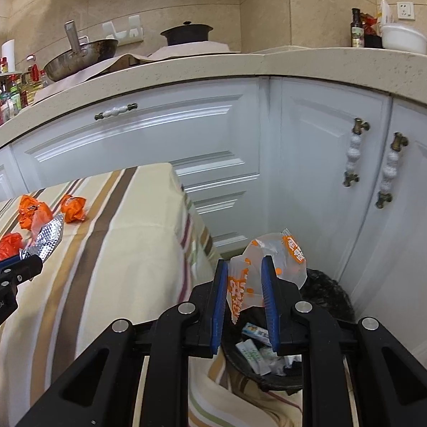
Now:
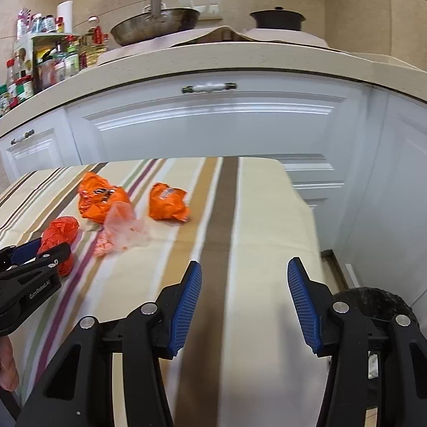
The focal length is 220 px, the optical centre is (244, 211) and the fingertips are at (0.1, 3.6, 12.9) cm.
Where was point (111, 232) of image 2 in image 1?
[35, 233]
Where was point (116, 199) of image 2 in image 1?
[40, 211]
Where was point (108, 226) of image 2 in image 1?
[33, 229]
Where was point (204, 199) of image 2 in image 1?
[101, 202]
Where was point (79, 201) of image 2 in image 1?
[19, 218]
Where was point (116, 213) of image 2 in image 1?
[38, 219]
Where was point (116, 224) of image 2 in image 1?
[37, 227]
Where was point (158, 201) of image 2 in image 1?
[64, 207]
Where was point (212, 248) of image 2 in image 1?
[95, 235]
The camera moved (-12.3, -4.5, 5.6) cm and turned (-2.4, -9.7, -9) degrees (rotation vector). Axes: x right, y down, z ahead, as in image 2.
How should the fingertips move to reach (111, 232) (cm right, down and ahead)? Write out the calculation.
In image 1: (35, 233)
Lens distortion: too large to triangulate
Estimated depth ~ 19.8 cm
Right of the camera ~ -13.8 cm
Down from the camera ~ 2.2 cm
Offset = (right, down, depth) - fingertips = (-13.8, 2.2, 19.8) - (0.1, 3.6, 12.9) = (-13.9, -1.4, 6.9) cm
Is that point where the fingertips would close? no
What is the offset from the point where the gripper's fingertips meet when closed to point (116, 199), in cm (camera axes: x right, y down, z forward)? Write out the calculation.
In image 1: (40, 211)
Lens distortion: too large to triangulate
Estimated depth ~ 23.2 cm
Right of the camera ~ -15.4 cm
Down from the camera ~ -1.5 cm
Offset = (right, down, depth) - fingertips = (-15.4, -1.5, 23.2) - (0.1, 3.6, 12.9) = (-15.5, -5.1, 10.3) cm
Is that point where the fingertips would close? no
